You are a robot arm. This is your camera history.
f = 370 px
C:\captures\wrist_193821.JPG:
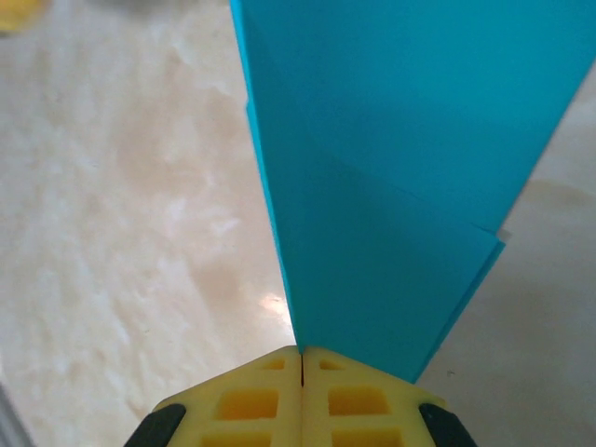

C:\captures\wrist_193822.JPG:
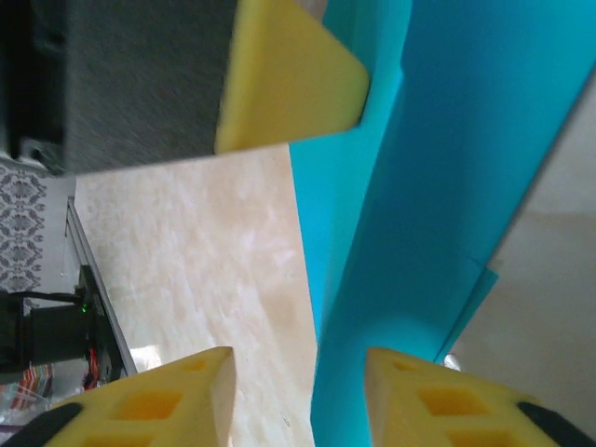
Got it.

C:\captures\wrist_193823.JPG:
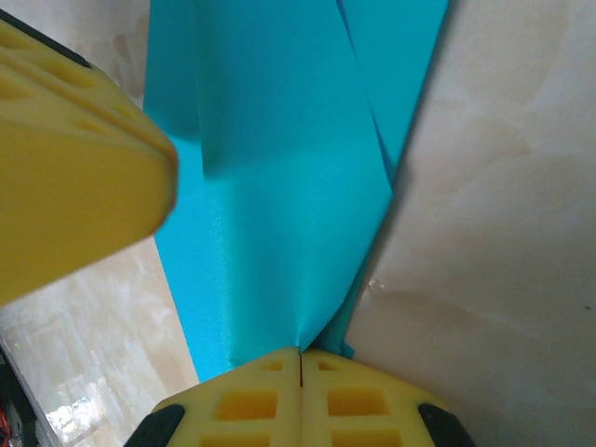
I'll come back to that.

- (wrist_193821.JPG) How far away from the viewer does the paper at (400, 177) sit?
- Depth: 0.107 m.
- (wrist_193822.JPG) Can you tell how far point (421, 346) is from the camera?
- About 0.103 m from the camera.
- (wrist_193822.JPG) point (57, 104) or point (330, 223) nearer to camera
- point (57, 104)
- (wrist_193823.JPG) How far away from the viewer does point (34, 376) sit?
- Looks like 0.292 m.
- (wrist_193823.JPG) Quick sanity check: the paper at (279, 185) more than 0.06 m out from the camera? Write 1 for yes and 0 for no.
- 1
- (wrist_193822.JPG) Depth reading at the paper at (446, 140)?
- That's 0.093 m.
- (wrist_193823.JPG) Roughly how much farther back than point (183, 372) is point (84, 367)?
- Close to 0.074 m.
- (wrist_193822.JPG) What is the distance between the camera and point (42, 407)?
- Looks like 0.747 m.
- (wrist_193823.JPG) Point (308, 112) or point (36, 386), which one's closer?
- Point (308, 112) is closer to the camera.
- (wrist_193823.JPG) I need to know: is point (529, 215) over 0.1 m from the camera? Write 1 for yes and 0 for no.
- 0
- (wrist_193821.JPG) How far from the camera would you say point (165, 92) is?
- Looks like 0.165 m.
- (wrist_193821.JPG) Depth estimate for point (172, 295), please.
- It's roughly 0.159 m from the lens.
